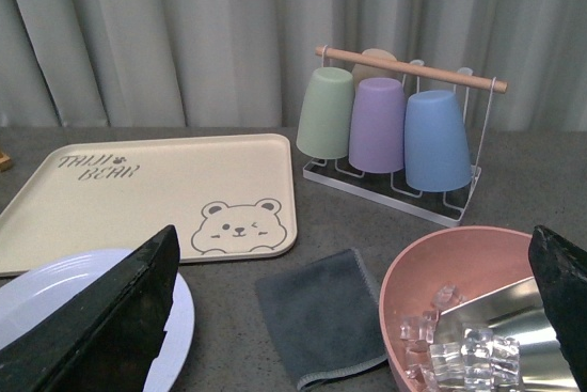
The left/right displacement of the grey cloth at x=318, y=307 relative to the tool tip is 0.1 centimetres to the left.
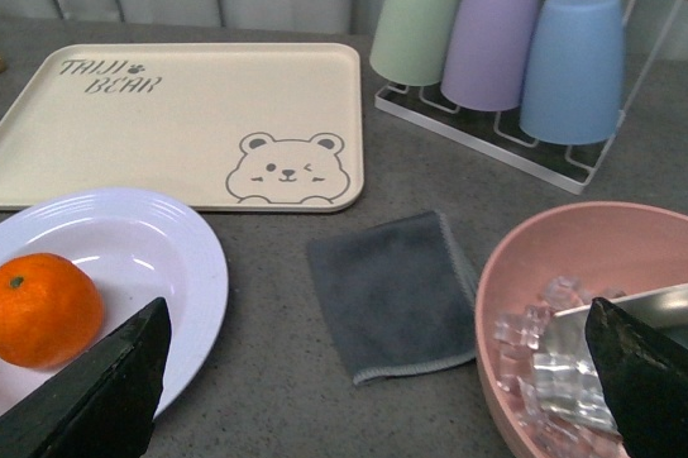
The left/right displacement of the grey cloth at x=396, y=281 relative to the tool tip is 4.5 centimetres to the right.
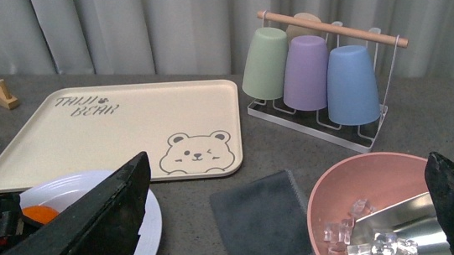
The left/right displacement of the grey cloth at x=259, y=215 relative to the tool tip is 0.1 centimetres to the left.
